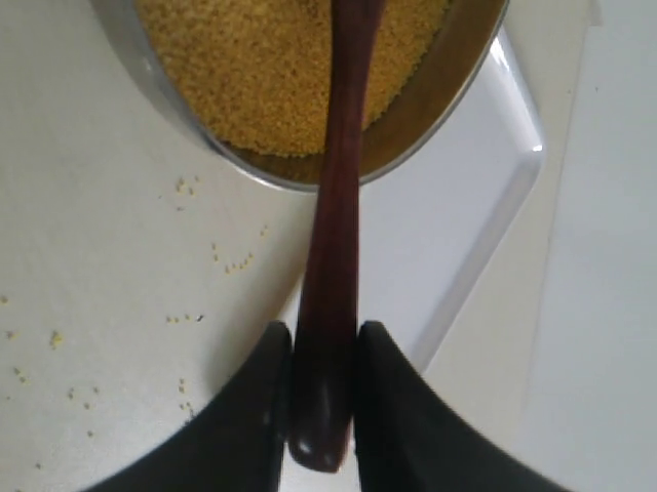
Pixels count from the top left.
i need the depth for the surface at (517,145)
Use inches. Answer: I'd say 14.8 in.
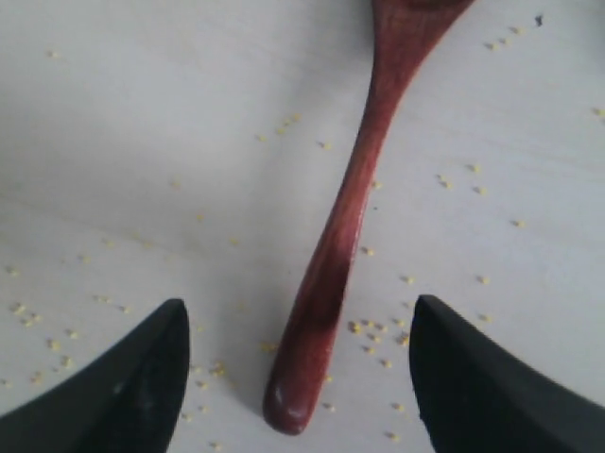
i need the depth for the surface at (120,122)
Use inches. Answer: I'd say 6.0 in.
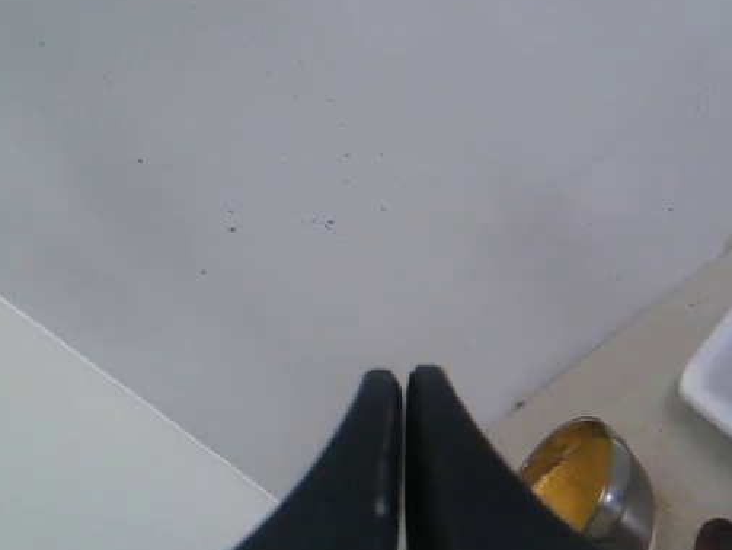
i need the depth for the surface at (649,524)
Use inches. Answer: I'd say 18.8 in.
